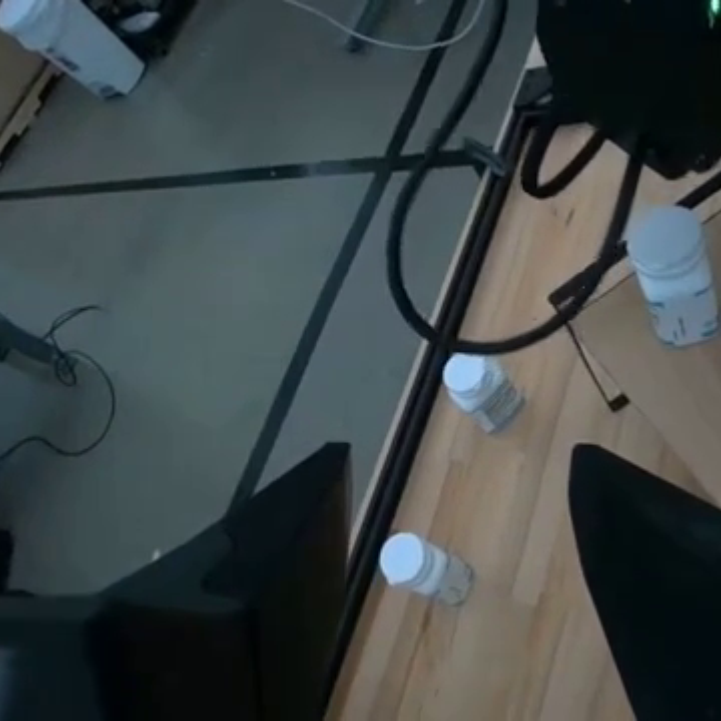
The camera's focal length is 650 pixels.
is the white bottle at x=669, y=241 thinner than 2.5 centimetres across
Answer:
No.
What's the distance to the white bottle at x=669, y=241 from the camera position? No need to be exact. Write numbers in words.
Answer:
Thirty-four centimetres.
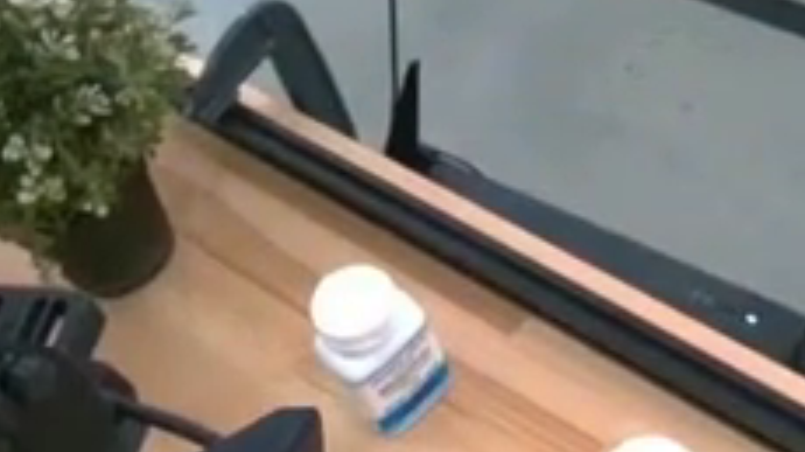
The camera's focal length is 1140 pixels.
What's the distance to the white bottle at x=379, y=352 from the camera position? No need to be exact. Write numbers in words.
Answer:
Fifty-two centimetres.
